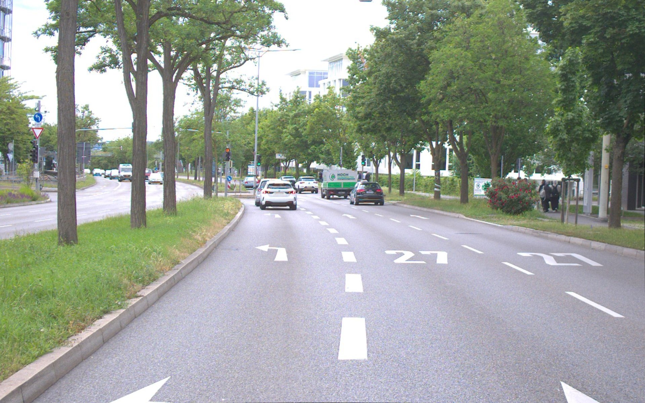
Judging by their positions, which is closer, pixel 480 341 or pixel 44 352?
pixel 44 352

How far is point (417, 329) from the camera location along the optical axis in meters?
11.8

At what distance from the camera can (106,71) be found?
39472 millimetres

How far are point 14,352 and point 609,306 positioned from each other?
27.9 ft

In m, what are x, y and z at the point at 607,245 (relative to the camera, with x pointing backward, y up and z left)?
(-27.53, -1.15, -6.88)

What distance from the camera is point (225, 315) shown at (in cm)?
1284

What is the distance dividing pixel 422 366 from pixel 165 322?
3.60 m

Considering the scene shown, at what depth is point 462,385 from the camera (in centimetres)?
856

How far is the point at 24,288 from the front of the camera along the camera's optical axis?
36.0 ft

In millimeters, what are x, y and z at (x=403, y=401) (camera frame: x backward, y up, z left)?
(-7899, -1392, -573)

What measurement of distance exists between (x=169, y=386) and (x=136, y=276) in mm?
6411

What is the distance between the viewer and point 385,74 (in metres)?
68.8

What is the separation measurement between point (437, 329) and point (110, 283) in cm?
349

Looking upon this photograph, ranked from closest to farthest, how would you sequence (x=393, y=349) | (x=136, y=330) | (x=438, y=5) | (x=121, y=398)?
(x=121, y=398)
(x=393, y=349)
(x=136, y=330)
(x=438, y=5)

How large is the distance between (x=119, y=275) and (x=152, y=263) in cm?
198

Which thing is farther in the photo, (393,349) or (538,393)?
(393,349)

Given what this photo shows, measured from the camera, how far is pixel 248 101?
67.5 metres

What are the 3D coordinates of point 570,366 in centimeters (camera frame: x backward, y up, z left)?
(-942, -138, -205)

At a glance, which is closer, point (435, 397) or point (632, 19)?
point (435, 397)

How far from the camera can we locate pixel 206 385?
27.8 ft

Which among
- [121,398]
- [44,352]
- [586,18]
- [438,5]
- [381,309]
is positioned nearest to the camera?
[121,398]

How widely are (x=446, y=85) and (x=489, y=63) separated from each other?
2122 mm

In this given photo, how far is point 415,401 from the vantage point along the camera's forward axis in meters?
7.95
